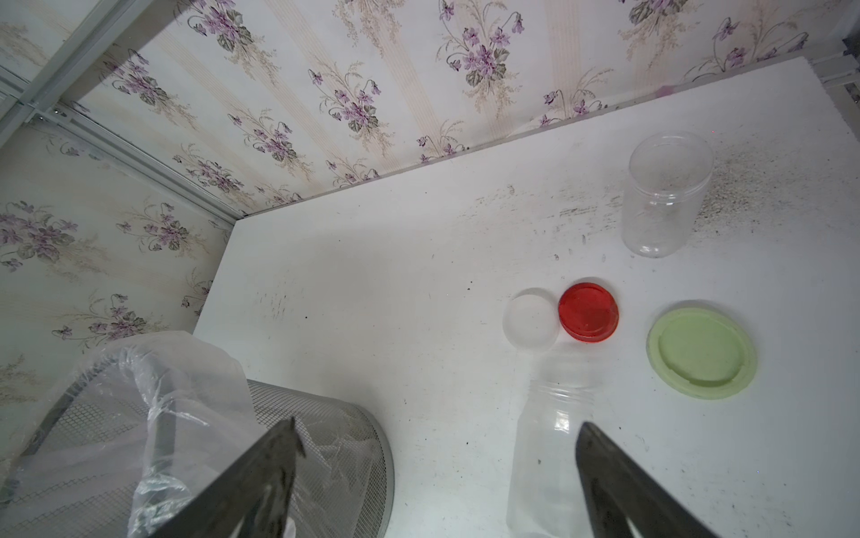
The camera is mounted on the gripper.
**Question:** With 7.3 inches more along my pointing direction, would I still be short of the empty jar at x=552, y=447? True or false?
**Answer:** false

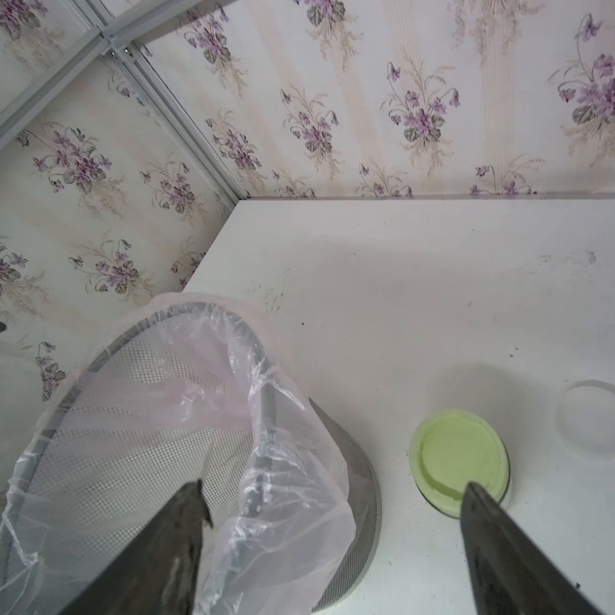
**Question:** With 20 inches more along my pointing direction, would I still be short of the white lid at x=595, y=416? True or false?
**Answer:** false

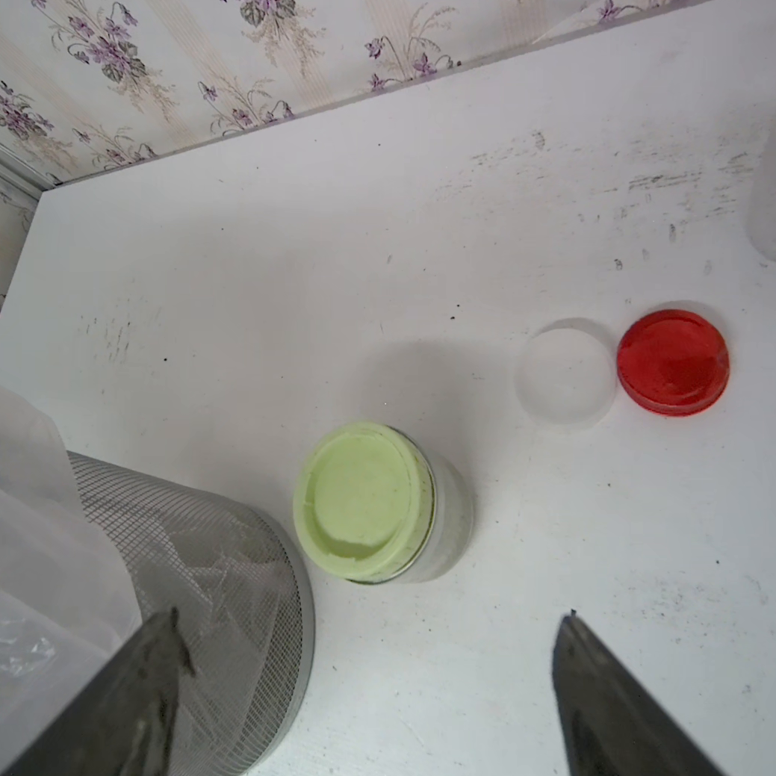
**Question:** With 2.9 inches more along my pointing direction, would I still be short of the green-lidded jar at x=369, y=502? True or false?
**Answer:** true

